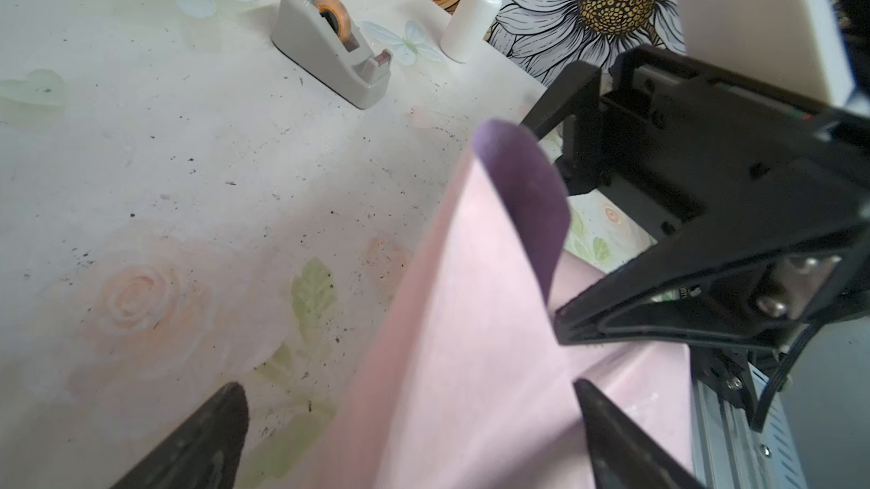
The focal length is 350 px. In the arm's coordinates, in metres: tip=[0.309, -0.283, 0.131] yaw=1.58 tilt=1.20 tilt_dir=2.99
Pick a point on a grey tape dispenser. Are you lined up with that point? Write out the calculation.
Grey tape dispenser: pixel (333, 47)
Going straight down, the gripper lands at: (317, 462)
Error right in the picture ≈ -0.038 m (measured parallel to the ground, though from here the point appears right of the landing spot)
Error up in the picture ≈ 0.294 m
Picture right, in the arm's axes = (cos(yaw), sin(yaw)) = (cos(1.58), sin(1.58)) = (-0.009, 1.000)
Picture up, in the arm's axes = (-sin(yaw), cos(yaw)) = (-1.000, -0.009)
Move = error right * picture right + error up * picture up = -0.038 * (-0.009, 1.000) + 0.294 * (-1.000, -0.009) = (-0.294, -0.041) m
Target = tip + move = (0.309, -0.283) + (-0.294, -0.041) = (0.015, -0.324) m
Length of the move = sqrt((-0.294)^2 + (-0.041)^2) = 0.297 m
Lined up (within 0.02 m)? 0.297 >= 0.02, so no
